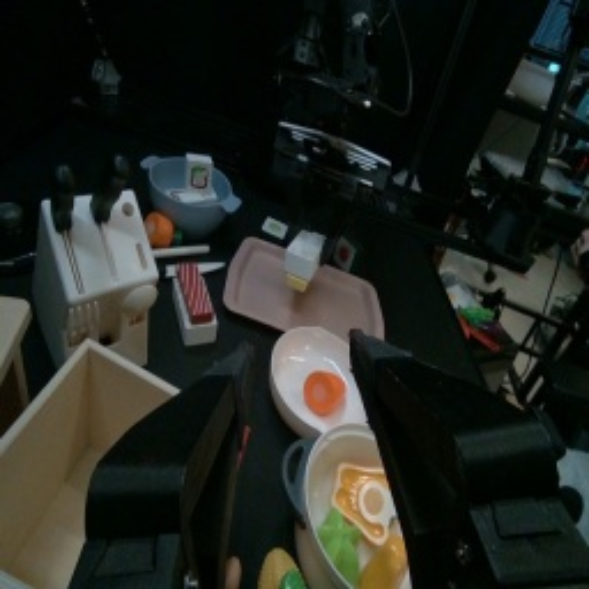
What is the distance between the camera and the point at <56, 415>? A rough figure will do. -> Looks like 22 cm.
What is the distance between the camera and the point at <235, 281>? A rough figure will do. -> Looks like 49 cm.
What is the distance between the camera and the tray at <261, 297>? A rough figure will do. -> Looks like 50 cm.
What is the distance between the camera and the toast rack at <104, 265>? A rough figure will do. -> Looks like 27 cm.
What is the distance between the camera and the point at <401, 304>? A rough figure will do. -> Looks like 59 cm.
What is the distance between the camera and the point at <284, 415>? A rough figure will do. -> Looks like 36 cm.
